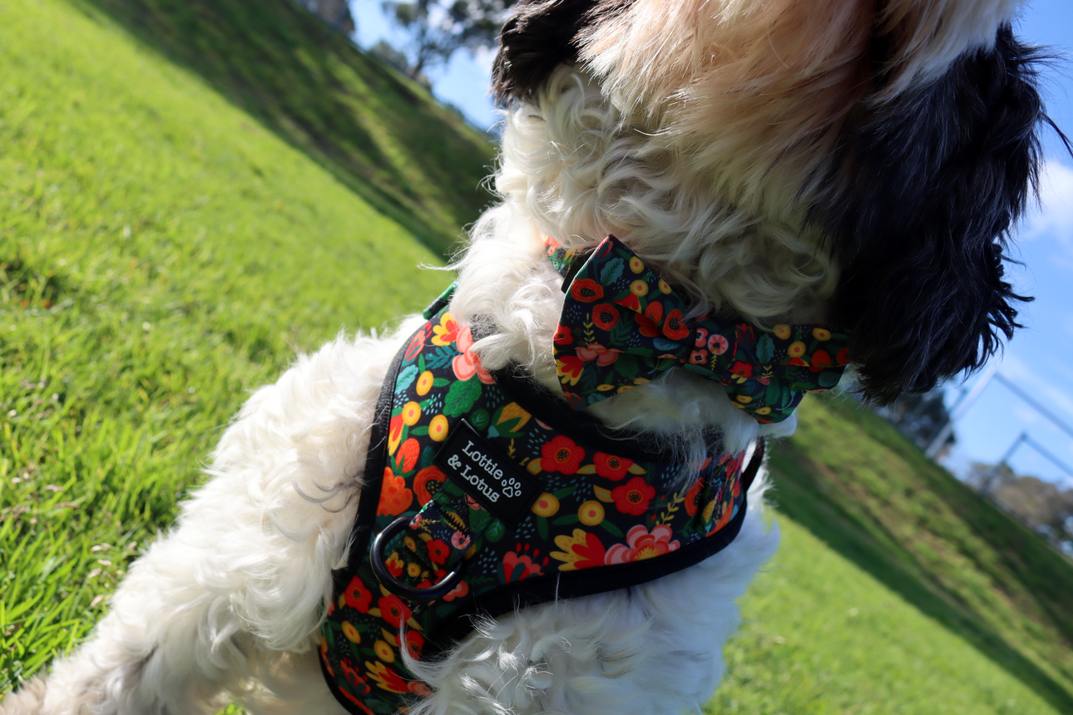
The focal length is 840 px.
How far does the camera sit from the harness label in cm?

29.0

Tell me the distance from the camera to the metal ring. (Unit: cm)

28.4

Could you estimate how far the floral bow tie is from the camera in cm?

27.4

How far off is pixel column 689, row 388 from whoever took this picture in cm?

29.4

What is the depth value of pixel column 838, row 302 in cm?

28.9

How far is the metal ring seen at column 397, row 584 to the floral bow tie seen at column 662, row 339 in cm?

12.2

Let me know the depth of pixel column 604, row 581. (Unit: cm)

27.6

